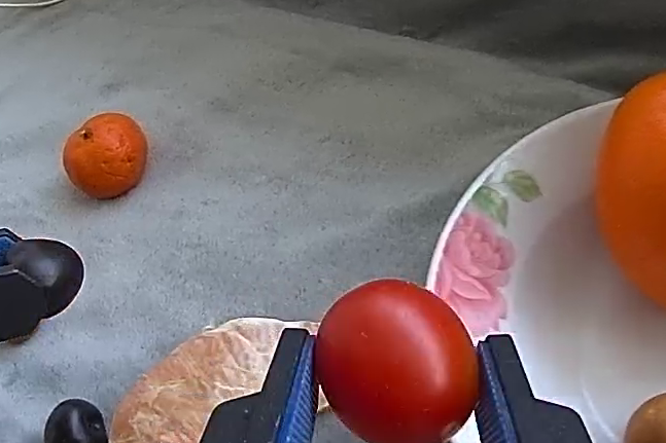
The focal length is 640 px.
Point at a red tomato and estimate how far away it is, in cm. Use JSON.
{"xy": [397, 369], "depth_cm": 10.5}
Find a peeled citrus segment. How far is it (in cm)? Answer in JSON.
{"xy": [158, 420], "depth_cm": 17.8}
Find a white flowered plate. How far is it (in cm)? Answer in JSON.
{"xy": [518, 262], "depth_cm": 20.3}
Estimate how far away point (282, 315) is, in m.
0.223
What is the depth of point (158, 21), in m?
0.367
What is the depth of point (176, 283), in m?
0.240
